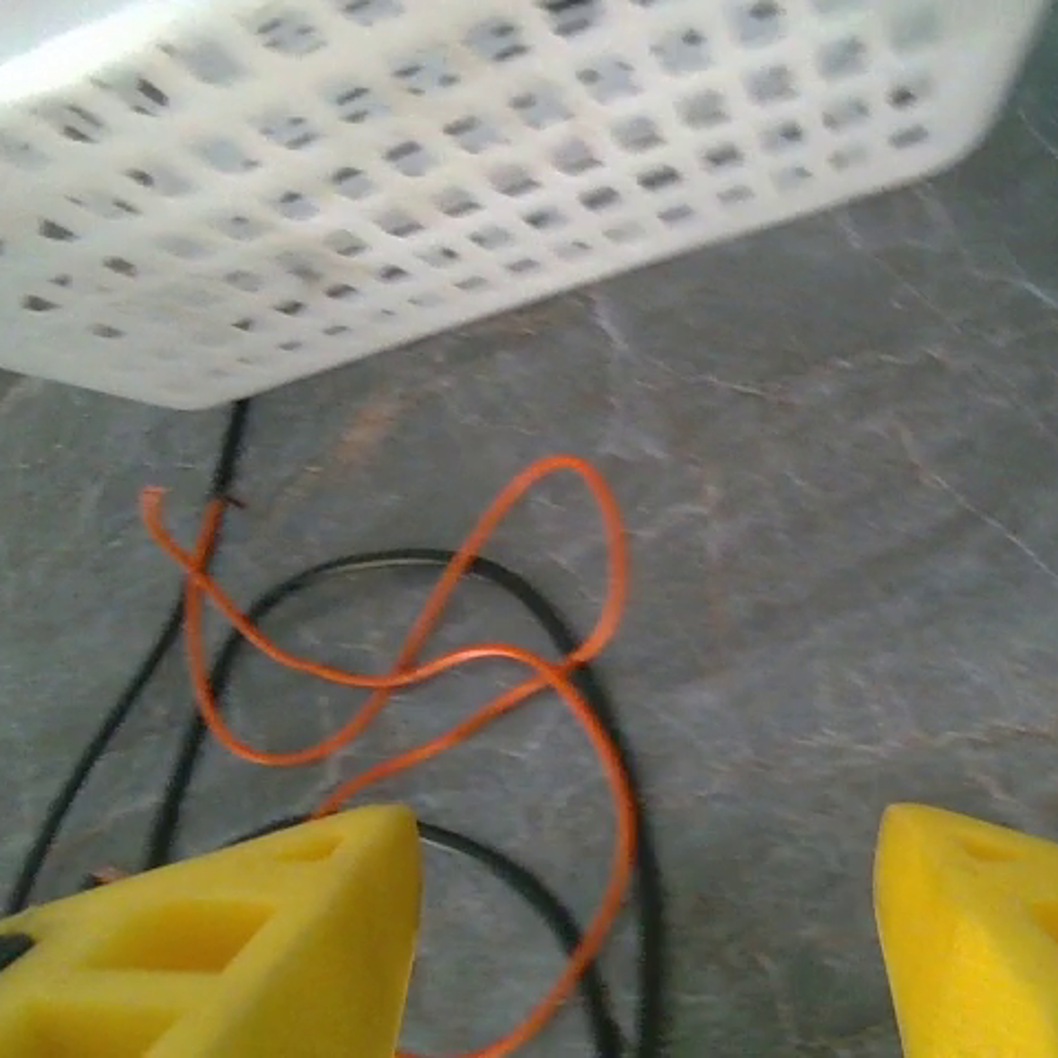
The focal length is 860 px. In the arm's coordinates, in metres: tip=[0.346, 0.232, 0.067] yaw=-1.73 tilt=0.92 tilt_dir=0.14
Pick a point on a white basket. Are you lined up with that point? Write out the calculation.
White basket: pixel (203, 199)
Where the gripper would land if lowered straight down: (760, 861)
Gap right in the image ≈ -0.057 m
Gap up in the image ≈ 0.086 m
Image right, in the arm's axes = (cos(yaw), sin(yaw)) = (cos(-1.73), sin(-1.73)) = (-0.159, -0.987)
Image up, in the arm's axes = (-sin(yaw), cos(yaw)) = (0.987, -0.159)
Move = gap right · image right + gap up · image up = -0.057 · (-0.159, -0.987) + 0.086 · (0.987, -0.159) = (0.094, 0.043) m
Goal = tip + move = (0.346, 0.232) + (0.094, 0.043) = (0.440, 0.275) m
Length of the move = √(0.094² + 0.043²) = 0.103 m
Lined up (within 0.02 m)? 0.103 ≥ 0.02, so no
